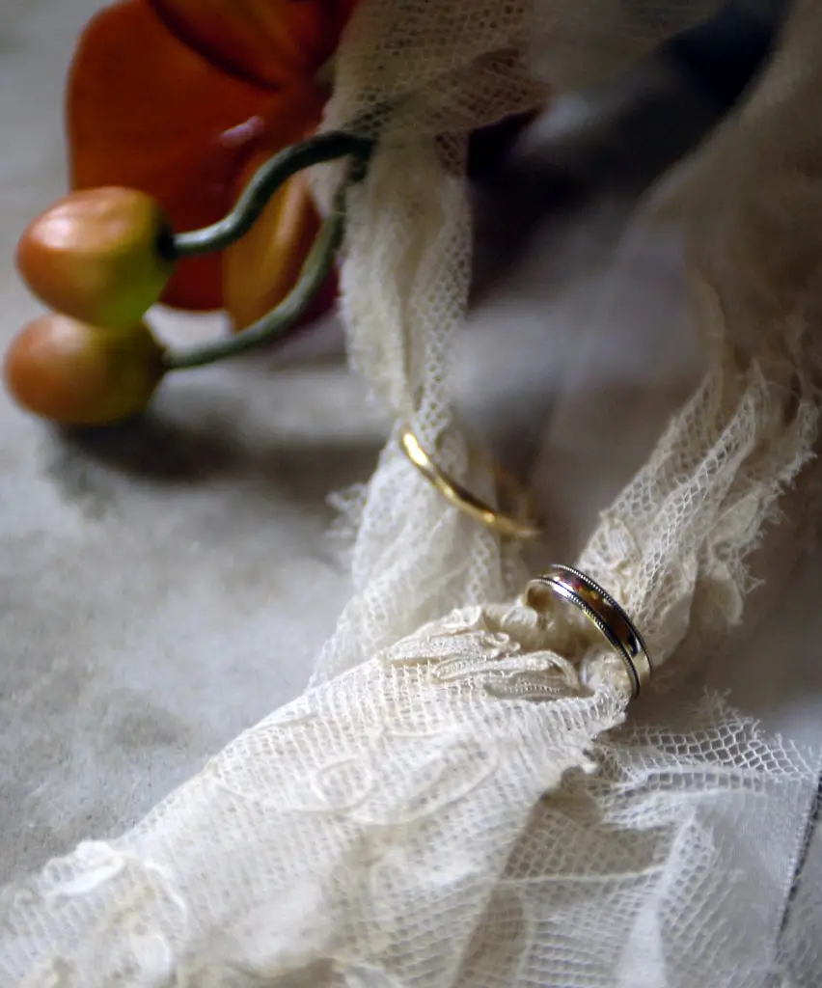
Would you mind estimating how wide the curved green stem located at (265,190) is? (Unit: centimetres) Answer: approx. 0.3 cm
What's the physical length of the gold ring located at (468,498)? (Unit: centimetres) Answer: approx. 1.9 cm
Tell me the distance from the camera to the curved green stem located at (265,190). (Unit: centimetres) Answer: approx. 18.3 cm
